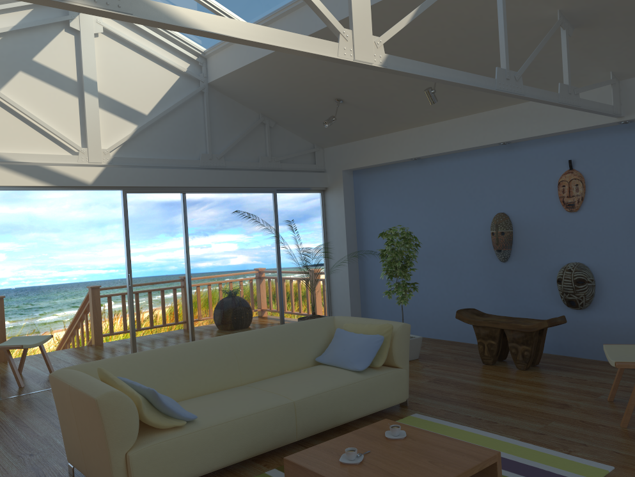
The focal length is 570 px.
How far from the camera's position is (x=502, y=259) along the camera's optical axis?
20.1ft

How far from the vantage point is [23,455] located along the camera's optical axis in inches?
151

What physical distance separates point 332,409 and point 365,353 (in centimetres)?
55

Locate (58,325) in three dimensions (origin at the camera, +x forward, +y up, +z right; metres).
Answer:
(11.79, -1.81, -5.39)

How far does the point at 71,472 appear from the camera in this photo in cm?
347

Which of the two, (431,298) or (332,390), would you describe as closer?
(332,390)

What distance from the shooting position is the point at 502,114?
586cm

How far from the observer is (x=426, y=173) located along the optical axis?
6.89m

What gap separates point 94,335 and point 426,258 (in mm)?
4623

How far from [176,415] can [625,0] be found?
13.5ft

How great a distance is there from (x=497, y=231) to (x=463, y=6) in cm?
249

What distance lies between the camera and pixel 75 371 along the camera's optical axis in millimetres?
3402

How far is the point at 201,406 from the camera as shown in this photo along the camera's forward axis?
3.50 metres

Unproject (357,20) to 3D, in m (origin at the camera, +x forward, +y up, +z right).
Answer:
(2.88, 1.11, 0.20)

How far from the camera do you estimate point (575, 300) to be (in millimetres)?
5445

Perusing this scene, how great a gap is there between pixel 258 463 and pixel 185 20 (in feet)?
8.40

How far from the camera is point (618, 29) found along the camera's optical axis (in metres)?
4.36

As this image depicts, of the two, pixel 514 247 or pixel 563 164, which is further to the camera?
pixel 514 247

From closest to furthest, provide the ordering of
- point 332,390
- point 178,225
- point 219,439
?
point 219,439 < point 332,390 < point 178,225

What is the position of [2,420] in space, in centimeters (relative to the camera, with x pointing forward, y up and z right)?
(467, -150, -259)

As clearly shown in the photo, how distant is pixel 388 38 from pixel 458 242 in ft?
12.9

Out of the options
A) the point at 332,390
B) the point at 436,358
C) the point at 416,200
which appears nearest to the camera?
the point at 332,390

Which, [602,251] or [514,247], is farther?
[514,247]
